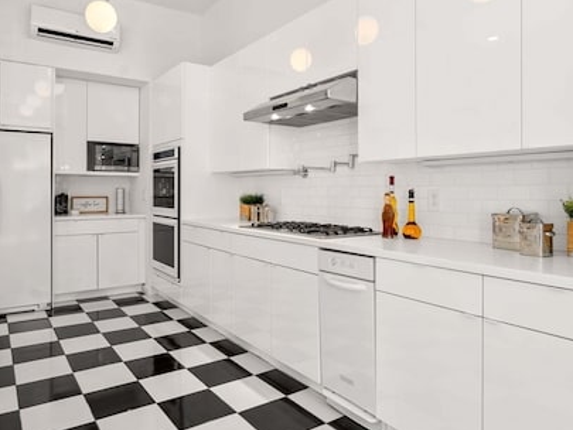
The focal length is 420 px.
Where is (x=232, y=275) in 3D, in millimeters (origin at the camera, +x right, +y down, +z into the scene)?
(-411, 439, 3107)

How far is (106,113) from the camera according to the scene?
4338 mm

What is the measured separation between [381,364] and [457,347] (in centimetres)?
42

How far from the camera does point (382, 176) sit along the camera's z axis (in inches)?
111

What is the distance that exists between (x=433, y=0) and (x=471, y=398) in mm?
1724

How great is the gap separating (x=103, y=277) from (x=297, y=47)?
301 cm

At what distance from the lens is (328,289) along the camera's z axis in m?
2.29

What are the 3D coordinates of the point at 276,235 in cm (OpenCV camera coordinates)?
(-8, 12, 265)

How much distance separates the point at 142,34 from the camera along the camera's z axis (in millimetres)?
4376

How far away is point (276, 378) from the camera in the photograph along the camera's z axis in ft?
8.70

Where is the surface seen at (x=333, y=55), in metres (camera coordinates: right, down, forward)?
(0.28, -0.98, 2.57)

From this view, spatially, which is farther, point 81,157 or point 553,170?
point 81,157

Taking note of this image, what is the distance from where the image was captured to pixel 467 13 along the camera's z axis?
190cm

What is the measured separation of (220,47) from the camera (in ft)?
14.8

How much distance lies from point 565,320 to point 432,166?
1229 mm

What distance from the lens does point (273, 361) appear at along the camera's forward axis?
2.79 m

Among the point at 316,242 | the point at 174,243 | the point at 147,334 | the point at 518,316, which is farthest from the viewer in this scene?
the point at 174,243

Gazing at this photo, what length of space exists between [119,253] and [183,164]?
1.29 metres

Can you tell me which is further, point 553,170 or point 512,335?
point 553,170

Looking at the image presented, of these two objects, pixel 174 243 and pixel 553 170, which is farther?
pixel 174 243

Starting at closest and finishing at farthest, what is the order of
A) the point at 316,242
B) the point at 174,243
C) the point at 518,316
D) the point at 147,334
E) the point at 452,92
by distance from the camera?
the point at 518,316
the point at 452,92
the point at 316,242
the point at 147,334
the point at 174,243

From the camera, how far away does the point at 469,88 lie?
1.93 meters

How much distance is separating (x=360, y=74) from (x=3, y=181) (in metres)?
3.19
